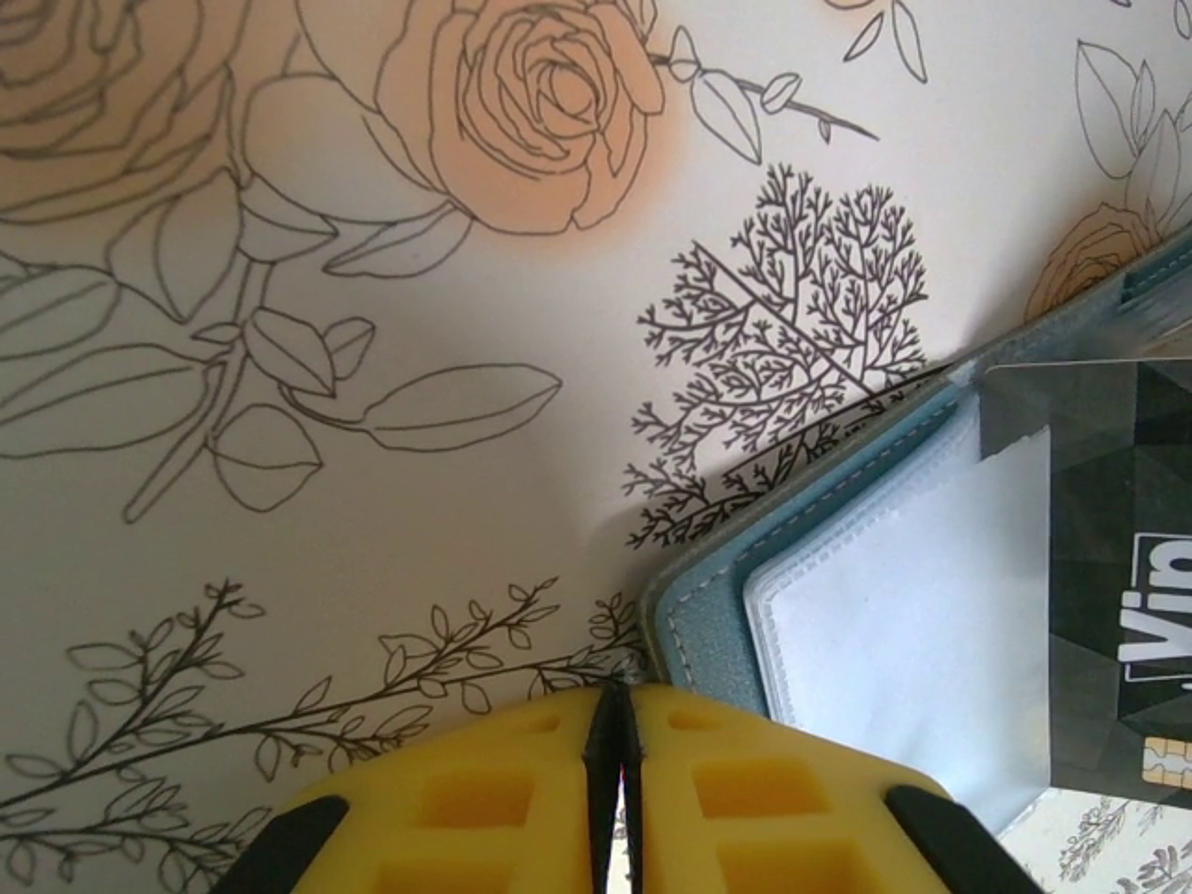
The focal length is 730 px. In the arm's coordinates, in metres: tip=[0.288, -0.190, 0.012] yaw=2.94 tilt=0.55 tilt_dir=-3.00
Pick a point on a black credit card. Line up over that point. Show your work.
Black credit card: pixel (1099, 541)
Where the gripper would land: (616, 713)
Error right in the picture ~ 0.074 m
Error up in the picture ~ 0.014 m
Picture right, in the arm's axes = (cos(yaw), sin(yaw)) = (cos(2.94), sin(2.94)) = (-0.980, 0.200)
Picture up, in the arm's axes = (-sin(yaw), cos(yaw)) = (-0.200, -0.980)
Move = error right * picture right + error up * picture up = 0.074 * (-0.980, 0.200) + 0.014 * (-0.200, -0.980) = (-0.075, 0.001) m
Target = tip + move = (0.288, -0.190) + (-0.075, 0.001) = (0.213, -0.189) m
Distance to move = sqrt((-0.075)**2 + 0.001**2) = 0.075 m
Lined up before the move (within 0.02 m)? 0.075 >= 0.02, so no
